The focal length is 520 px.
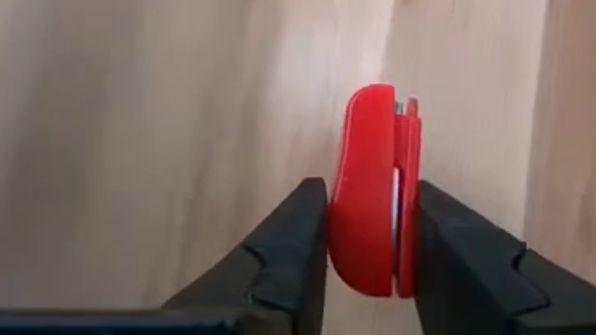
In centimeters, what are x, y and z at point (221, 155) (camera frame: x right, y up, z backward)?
(-1.9, 0.3, -13.1)

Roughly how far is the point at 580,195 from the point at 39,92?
144 mm

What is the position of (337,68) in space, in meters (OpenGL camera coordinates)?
(0.011, 0.027, -0.138)

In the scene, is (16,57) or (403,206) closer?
(403,206)

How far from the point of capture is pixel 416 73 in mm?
141

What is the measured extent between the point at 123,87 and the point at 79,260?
0.04m

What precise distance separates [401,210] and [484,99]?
0.07m

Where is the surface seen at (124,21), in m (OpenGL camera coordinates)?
(-0.044, 0.037, -0.131)

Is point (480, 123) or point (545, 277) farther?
point (480, 123)

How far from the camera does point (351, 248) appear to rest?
9.1 centimetres

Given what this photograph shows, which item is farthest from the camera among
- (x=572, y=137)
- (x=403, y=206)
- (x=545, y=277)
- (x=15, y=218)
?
(x=572, y=137)

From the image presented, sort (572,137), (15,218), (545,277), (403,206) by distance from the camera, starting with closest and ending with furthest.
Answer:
1. (545,277)
2. (403,206)
3. (15,218)
4. (572,137)

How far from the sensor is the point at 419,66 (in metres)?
0.14

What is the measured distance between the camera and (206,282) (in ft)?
0.22

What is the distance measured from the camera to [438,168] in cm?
13.8

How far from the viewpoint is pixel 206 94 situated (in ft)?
0.43

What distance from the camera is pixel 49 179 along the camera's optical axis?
0.408ft

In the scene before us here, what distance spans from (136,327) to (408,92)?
0.379 feet

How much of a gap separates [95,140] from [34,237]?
1.00 inches

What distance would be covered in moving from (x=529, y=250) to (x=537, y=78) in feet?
0.29

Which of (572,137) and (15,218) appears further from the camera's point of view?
(572,137)

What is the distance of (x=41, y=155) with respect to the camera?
4.91 inches

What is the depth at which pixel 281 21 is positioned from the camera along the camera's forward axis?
5.40 inches
